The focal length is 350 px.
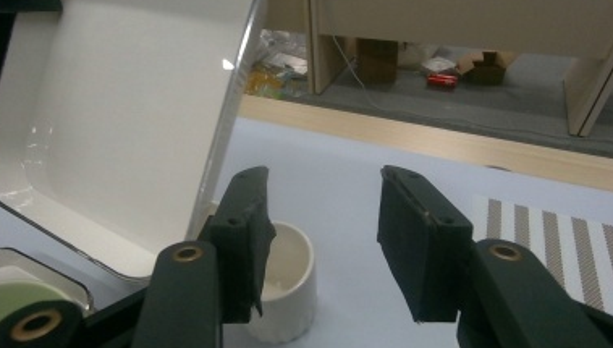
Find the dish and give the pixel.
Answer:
(120,80)

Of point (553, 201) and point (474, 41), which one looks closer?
point (553, 201)

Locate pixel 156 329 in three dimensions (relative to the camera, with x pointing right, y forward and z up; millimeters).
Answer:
(-22, 50, -22)

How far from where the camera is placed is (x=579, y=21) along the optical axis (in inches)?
49.38

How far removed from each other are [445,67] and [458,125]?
22.31 inches

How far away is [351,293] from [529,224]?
0.18 metres

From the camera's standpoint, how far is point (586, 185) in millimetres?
379

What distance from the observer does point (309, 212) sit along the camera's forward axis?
1.158 ft

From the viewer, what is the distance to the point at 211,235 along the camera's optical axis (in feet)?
0.24

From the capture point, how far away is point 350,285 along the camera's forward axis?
289 millimetres

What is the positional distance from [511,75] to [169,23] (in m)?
2.19

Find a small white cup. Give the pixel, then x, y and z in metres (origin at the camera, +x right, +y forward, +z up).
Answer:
[290, 274], at (-0.013, 0.271, -0.077)

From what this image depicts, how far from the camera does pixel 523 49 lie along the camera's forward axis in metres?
1.39

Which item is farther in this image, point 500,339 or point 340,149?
point 340,149

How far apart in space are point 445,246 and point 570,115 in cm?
189.9

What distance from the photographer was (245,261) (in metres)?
0.07

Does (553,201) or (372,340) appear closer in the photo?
(372,340)

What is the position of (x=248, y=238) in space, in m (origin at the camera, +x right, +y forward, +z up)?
(-0.012, 0.074, -0.014)

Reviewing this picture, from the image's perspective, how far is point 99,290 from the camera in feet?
0.99
